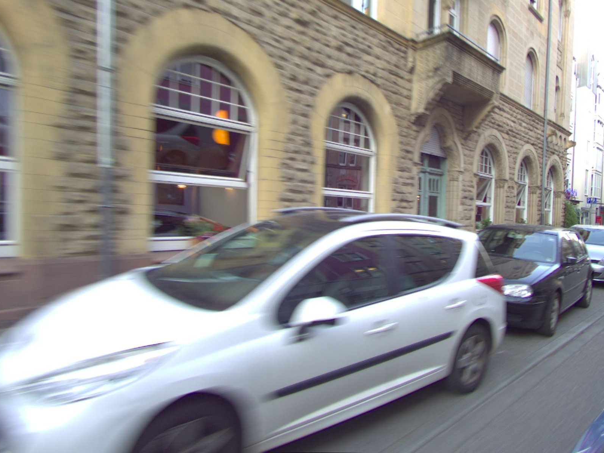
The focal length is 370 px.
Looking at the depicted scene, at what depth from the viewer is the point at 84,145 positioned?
470 cm

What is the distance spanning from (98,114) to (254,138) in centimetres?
255

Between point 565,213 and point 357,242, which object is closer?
point 357,242

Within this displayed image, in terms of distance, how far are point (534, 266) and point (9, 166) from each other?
6771mm

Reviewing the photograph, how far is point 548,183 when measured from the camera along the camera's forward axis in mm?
15517

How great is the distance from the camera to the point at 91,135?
15.5 ft

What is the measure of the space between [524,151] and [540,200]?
2.57m

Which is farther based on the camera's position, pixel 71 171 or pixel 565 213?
pixel 565 213

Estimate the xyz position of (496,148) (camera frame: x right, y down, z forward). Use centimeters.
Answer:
(665, -255, 1250)

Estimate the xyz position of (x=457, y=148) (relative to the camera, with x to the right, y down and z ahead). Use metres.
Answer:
(4.44, -2.13, 10.48)

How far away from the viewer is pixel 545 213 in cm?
1507

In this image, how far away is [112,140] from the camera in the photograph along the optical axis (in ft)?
15.8

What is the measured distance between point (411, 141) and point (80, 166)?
6.95 meters

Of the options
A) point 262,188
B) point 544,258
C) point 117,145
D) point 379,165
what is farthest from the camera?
point 379,165

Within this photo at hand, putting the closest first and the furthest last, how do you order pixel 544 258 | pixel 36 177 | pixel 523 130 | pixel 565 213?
pixel 36 177 < pixel 544 258 < pixel 523 130 < pixel 565 213

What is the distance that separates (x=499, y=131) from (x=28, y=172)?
1273 centimetres

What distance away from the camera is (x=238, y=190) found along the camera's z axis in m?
6.84

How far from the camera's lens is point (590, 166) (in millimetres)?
35368

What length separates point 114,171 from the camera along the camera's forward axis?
491 centimetres

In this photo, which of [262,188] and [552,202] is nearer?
[262,188]

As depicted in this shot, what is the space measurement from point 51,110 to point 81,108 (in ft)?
1.02

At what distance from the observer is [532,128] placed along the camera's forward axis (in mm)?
14115

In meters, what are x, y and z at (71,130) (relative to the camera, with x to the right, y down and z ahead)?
(-2.77, -1.11, 4.62)
